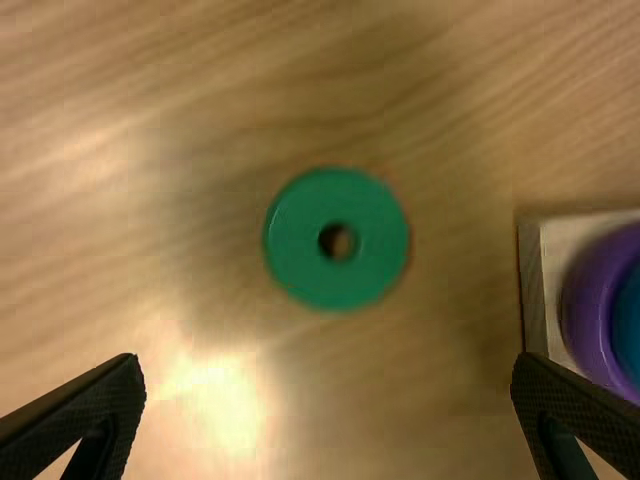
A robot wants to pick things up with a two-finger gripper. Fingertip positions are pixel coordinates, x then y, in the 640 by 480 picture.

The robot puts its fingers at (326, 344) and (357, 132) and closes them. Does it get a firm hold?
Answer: Yes

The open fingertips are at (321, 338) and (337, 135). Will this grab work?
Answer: Yes

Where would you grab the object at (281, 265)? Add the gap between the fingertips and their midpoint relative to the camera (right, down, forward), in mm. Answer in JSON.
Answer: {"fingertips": [[292, 320], [370, 153]], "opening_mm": 76, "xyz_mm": [3, 0, 162]}

